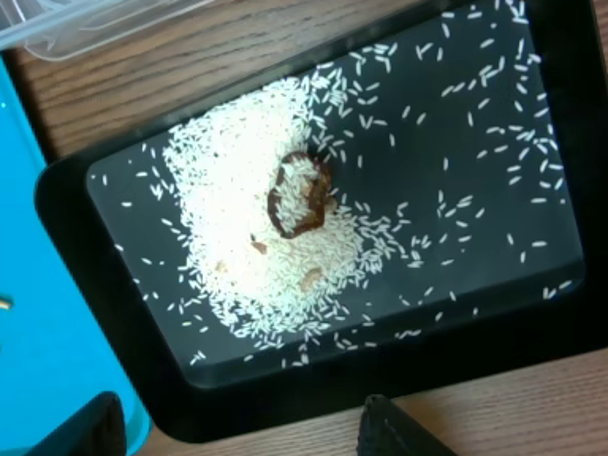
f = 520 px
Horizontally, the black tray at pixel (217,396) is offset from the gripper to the left.
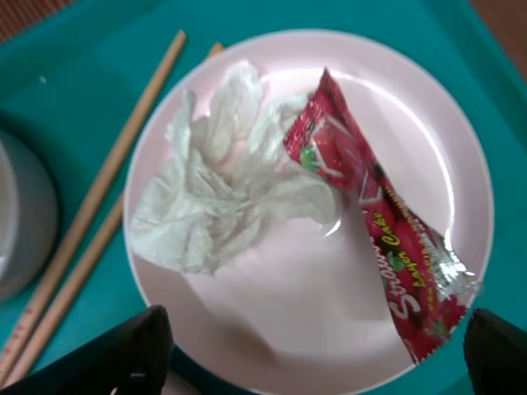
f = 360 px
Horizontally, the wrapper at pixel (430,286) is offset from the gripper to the right.
